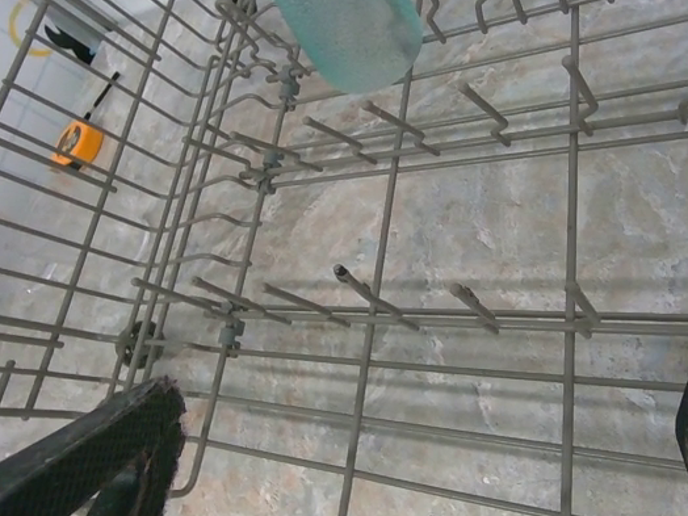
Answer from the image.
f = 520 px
Figure out whether the dish rack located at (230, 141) lies left or right of the hand. Tell me briefly.
=> Left, as far as I can tell.
Looking down the gripper's axis, how far ahead of the tips is the dish rack in mm? Tell me briefly.
=> Looks like 344 millimetres.
